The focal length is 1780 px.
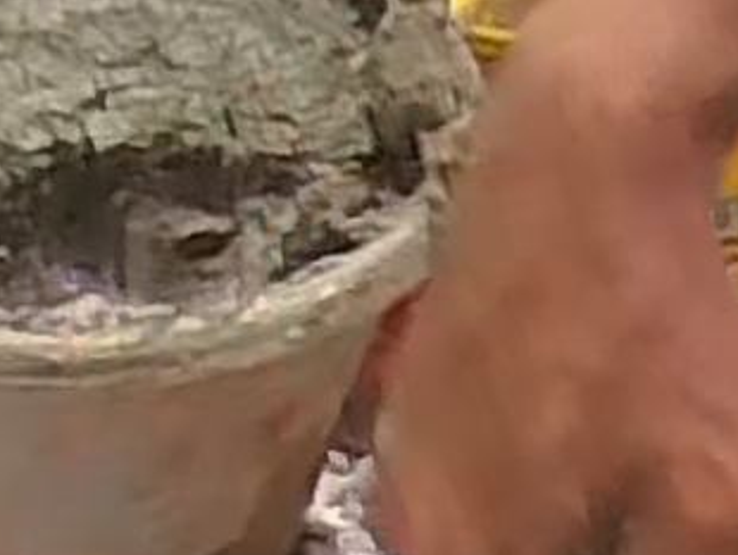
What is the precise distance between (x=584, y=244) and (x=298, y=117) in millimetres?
277

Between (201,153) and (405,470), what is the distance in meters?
0.28

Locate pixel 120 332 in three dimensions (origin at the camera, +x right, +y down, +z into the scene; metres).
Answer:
(-0.065, 0.014, 0.463)

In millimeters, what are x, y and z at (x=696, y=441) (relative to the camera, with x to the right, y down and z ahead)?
(60, 30, 328)

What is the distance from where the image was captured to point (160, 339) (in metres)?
0.46

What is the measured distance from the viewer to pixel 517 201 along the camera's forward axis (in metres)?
0.34

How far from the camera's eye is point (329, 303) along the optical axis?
487 millimetres

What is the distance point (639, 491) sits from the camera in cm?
33.1

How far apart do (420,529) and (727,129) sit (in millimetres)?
94

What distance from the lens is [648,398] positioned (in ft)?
1.08

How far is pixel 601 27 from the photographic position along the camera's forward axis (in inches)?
13.64

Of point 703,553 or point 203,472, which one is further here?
point 203,472

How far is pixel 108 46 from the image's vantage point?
633 mm

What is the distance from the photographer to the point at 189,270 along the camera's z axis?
587 millimetres

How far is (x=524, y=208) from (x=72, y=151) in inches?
11.19

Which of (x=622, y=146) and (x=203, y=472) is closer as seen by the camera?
(x=622, y=146)

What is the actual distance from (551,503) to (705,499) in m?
0.03

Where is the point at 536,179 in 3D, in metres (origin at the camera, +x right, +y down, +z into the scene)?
(0.032, -0.019, 0.345)

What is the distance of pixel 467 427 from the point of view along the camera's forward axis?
1.092 feet

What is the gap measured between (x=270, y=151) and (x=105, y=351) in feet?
0.49
